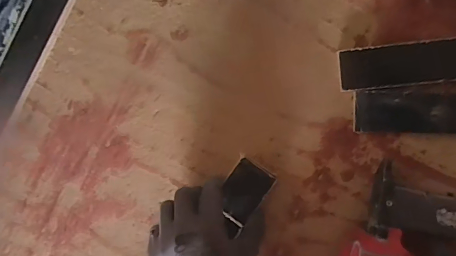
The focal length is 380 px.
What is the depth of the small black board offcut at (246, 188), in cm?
42.4
